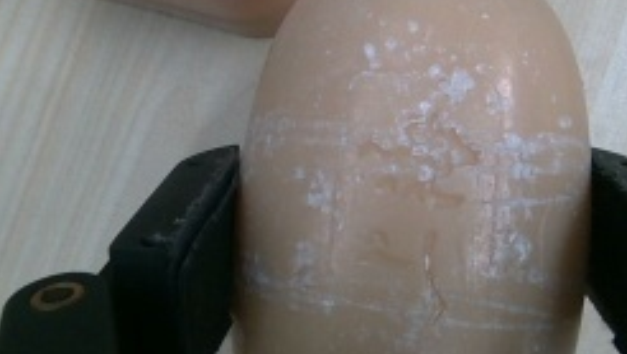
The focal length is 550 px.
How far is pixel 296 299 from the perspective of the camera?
75 millimetres

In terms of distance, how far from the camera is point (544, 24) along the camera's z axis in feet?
0.256

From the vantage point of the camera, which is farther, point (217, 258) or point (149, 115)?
point (149, 115)

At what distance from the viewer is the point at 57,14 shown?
6.32 inches

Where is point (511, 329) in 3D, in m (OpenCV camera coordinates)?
(0.026, 0.020, 0.072)

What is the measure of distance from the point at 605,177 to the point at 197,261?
0.201ft

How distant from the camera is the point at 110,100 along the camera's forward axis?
0.159m

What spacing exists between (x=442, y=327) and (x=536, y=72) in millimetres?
37

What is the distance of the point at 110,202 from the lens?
0.159m

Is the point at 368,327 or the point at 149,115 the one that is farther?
the point at 149,115

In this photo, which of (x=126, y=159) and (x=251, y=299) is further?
(x=126, y=159)

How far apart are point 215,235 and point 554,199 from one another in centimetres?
4.7

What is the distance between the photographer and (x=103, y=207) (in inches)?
6.27

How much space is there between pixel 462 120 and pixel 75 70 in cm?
12.6

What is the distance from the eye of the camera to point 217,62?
15.6 centimetres

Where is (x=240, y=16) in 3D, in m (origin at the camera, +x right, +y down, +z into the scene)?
(-0.018, -0.040, 0.136)

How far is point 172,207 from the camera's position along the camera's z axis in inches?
2.99

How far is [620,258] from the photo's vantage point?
78 mm

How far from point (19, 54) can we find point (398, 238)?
138mm

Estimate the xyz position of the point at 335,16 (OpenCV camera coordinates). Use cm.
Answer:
(0.3, -2.3, 7.9)

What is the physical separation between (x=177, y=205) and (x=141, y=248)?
0.011 m
